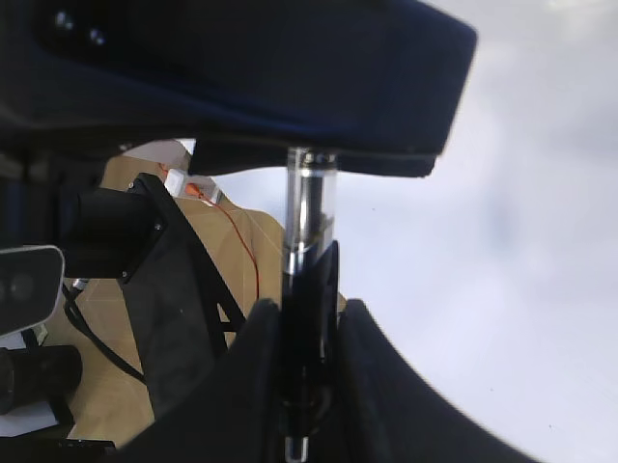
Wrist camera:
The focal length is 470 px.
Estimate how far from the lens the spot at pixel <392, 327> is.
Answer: 38.2 centimetres
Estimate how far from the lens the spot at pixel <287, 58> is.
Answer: 8.5 centimetres
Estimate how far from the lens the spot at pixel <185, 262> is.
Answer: 52.0 centimetres
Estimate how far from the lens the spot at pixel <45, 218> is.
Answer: 43.5 centimetres
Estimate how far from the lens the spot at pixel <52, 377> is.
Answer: 223.4 centimetres
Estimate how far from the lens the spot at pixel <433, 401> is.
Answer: 7.4 centimetres
